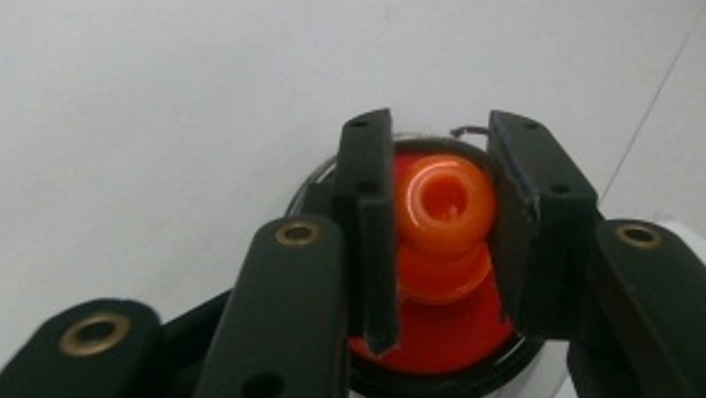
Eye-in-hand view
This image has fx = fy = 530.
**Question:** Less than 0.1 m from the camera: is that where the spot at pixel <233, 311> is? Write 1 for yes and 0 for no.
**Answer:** 1

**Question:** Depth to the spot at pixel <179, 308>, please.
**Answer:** Approximately 0.13 m

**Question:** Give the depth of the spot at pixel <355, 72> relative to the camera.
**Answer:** Approximately 0.16 m

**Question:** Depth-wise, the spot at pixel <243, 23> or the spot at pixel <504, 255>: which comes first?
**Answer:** The spot at pixel <504, 255>

